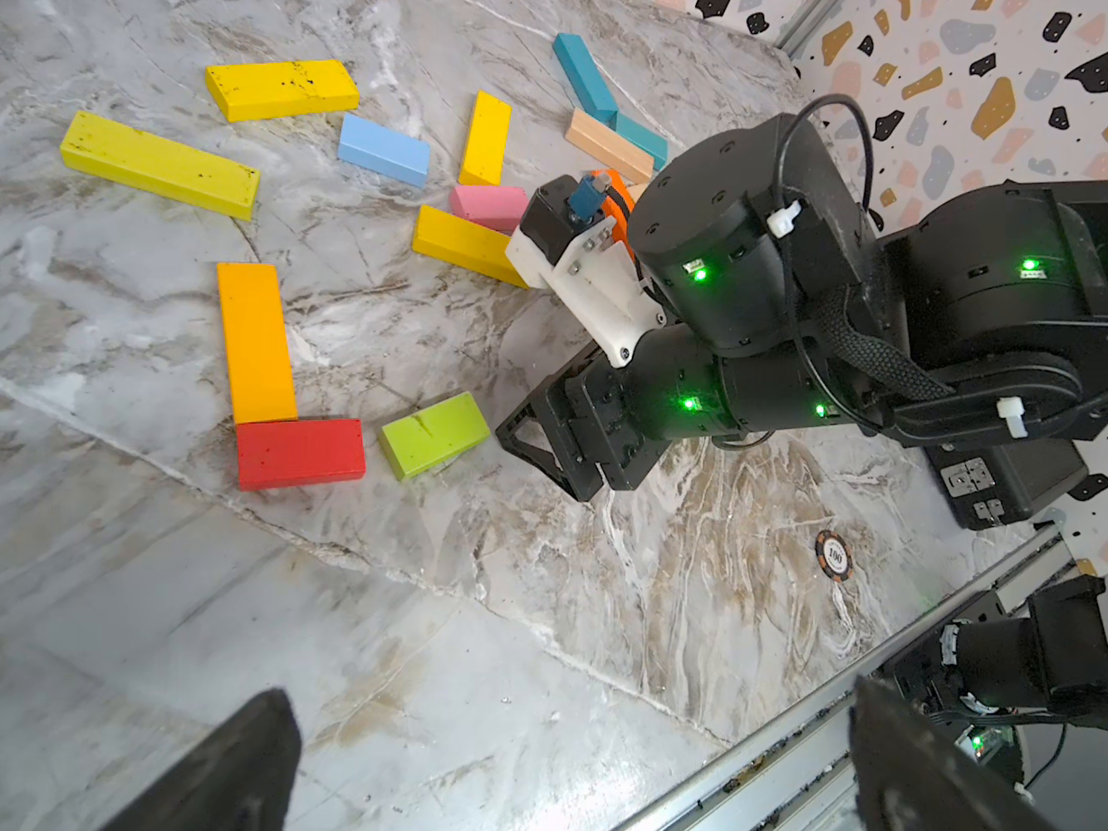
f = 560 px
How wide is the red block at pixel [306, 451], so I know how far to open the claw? 32 millimetres
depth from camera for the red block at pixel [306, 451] 292 millimetres
